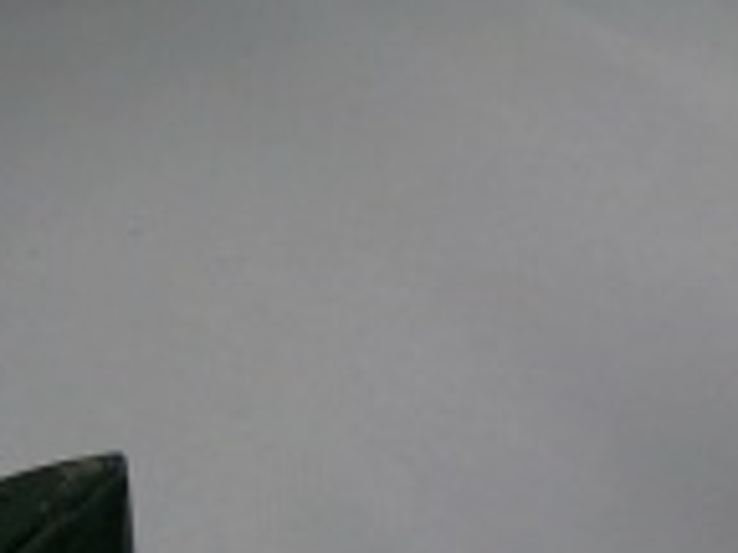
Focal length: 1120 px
Query: Depth reading at the spot at [217, 325]?
Result: about 207 mm
Query: For this image, determine the depth of the spot at [463, 478].
Result: about 166 mm
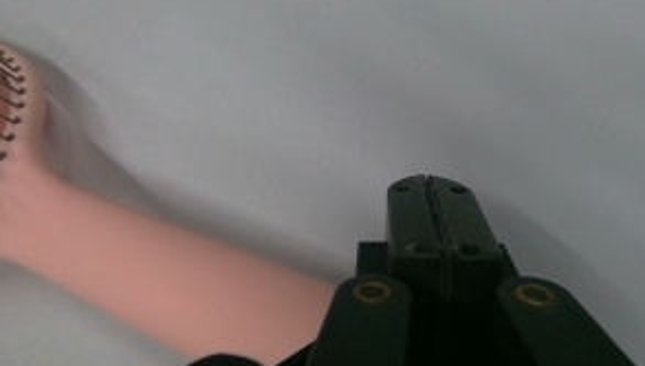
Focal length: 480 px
Query: Depth reading at the spot at [243, 133]?
Result: about 137 mm
Query: For this image, determine the depth of the spot at [188, 201].
Result: about 134 mm
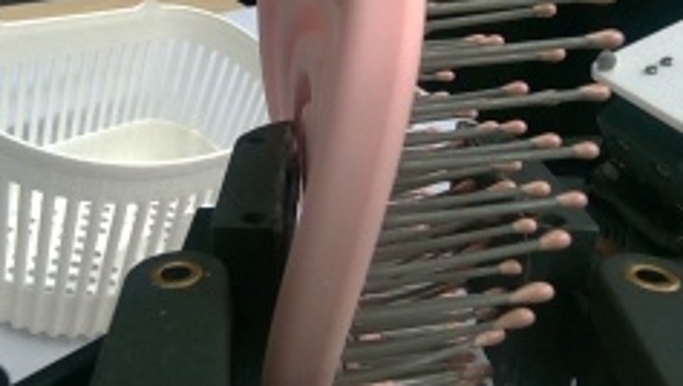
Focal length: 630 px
Query: Depth reading at the spot at [122, 364]?
Result: about 58 mm
Query: For this image, determine the depth of the spot at [517, 344].
Result: about 86 mm
